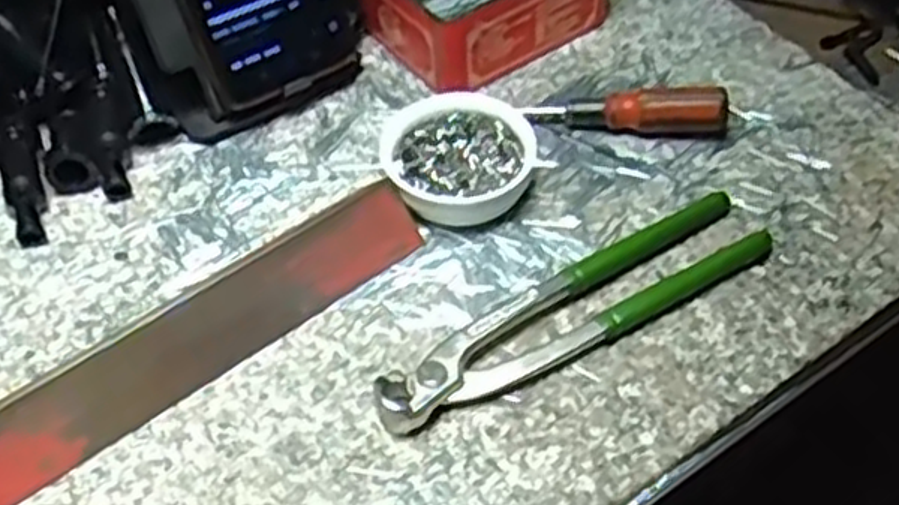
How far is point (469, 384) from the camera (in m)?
0.438
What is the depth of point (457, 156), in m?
0.471
